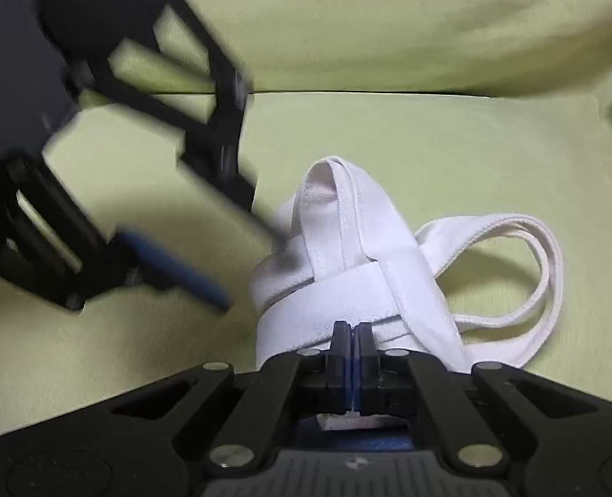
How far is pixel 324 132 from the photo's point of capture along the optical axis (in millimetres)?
443

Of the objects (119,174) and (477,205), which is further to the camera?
(119,174)

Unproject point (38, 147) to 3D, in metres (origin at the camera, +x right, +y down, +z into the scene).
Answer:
(-0.093, -0.033, 0.126)

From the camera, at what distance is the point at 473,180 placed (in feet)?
1.099

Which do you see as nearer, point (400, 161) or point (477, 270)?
point (477, 270)

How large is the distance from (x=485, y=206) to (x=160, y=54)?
0.840 feet

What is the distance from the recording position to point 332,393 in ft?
0.293

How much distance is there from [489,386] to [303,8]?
1.811 ft

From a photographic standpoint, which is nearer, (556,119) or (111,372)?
(111,372)

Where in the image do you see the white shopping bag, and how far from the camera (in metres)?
[360,265], 0.151 metres

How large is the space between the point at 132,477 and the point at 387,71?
0.565 meters

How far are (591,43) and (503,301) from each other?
1.432 ft

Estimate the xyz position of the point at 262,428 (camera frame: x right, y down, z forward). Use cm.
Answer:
(-0.8, 3.0, 6.8)

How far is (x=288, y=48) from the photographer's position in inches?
21.54

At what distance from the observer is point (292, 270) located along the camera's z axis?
0.518 feet

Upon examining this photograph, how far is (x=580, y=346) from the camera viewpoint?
0.626 feet

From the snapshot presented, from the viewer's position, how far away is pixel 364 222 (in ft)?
0.534

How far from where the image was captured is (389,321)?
0.447 feet

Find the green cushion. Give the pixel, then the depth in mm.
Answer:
(537, 140), 406 mm
